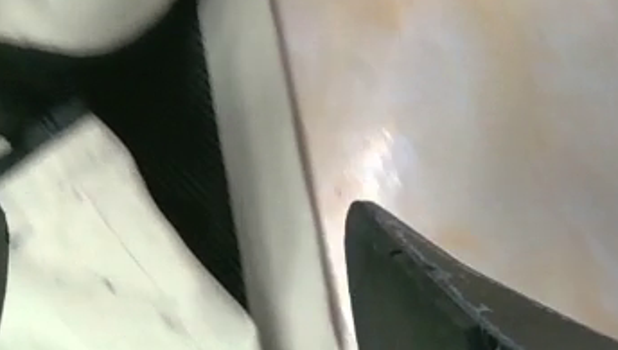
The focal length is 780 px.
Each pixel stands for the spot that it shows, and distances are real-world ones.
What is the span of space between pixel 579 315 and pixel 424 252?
60 mm

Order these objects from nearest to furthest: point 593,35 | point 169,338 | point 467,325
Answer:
point 467,325 → point 593,35 → point 169,338

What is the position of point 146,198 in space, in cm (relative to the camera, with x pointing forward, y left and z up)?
(22.1, 4.7, -0.7)

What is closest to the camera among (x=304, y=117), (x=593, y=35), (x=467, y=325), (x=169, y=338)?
(x=467, y=325)

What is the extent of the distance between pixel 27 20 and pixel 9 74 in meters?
0.030

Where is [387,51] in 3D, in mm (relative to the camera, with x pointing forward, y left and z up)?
(190, -18, 30)

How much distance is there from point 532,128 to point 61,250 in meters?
0.150

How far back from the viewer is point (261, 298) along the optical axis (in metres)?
0.211

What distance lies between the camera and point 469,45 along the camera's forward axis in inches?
6.98

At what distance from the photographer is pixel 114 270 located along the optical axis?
0.233m

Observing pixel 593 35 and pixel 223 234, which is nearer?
pixel 593 35

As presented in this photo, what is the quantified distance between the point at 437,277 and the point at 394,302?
0.012m

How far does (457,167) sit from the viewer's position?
0.180 metres

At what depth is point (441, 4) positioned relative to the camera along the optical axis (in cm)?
18.1

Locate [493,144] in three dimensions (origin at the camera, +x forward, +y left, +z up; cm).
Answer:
(17.5, -3.9, 0.7)

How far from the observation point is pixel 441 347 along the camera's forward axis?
0.099 metres

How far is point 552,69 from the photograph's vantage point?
0.167m

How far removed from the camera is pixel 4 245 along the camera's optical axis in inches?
5.33

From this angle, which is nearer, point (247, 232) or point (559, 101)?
point (559, 101)

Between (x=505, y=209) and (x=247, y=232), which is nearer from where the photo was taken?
(x=505, y=209)

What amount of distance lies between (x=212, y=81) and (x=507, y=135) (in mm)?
86

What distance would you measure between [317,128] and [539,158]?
0.057 metres

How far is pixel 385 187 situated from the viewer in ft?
0.628
